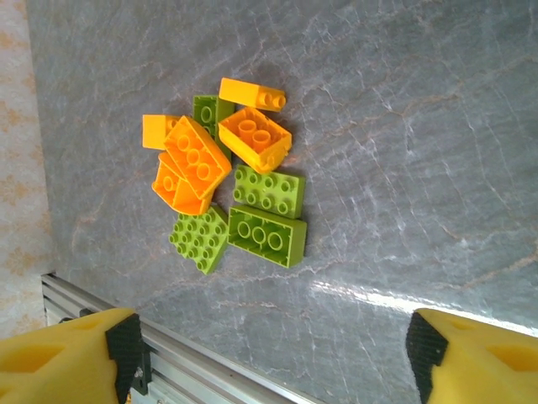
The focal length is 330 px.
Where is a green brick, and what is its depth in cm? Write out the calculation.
Position in the image: (273, 237)
Endpoints: (260, 256), (272, 213)
Apparent span = √((272 − 260)² + (256 − 213)²) = 45 px
Actual span ≈ 3.5 cm
Depth = focal length × actual span ÷ apparent span = 330 × 3.5 ÷ 45 = 25.7 cm
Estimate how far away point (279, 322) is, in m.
0.278
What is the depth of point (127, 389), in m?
0.087
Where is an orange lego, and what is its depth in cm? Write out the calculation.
Position in the image: (244, 93)
Endpoints: (220, 87), (285, 102)
Apparent span = √((285 − 220)² + (102 − 87)²) = 67 px
Actual span ≈ 5.0 cm
Depth = focal length × actual span ÷ apparent span = 330 × 5.0 ÷ 67 = 24.6 cm
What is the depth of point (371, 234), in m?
0.219
